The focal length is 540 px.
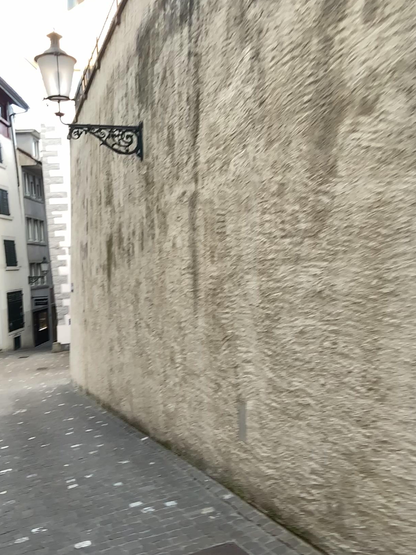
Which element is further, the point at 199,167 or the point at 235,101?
the point at 199,167

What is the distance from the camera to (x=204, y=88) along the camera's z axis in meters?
4.52

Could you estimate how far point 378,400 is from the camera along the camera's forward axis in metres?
2.44

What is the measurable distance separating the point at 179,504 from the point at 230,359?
111 cm

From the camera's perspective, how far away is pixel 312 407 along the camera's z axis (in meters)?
2.98

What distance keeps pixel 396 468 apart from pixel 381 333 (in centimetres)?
58

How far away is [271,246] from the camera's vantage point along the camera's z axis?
339cm

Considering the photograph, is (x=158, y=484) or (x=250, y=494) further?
(x=158, y=484)

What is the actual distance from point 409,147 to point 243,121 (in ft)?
5.77

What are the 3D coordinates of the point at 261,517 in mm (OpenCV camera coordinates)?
(350, 1578, 3603)

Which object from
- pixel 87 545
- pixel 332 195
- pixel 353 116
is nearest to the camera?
pixel 353 116

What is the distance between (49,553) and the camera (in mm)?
3452

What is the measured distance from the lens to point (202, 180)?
457 centimetres

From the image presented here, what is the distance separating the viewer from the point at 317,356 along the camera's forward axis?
2.91 m

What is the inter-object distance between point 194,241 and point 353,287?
2342 mm

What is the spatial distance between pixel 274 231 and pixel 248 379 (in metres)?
1.08

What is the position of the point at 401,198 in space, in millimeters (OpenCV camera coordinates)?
(808, -331, 2257)

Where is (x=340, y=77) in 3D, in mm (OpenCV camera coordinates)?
(654, -986, 2665)

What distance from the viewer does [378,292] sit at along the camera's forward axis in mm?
2420

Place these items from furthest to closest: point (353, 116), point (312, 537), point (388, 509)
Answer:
point (312, 537) → point (353, 116) → point (388, 509)

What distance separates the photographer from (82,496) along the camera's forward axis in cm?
439

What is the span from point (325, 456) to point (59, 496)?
8.45 feet
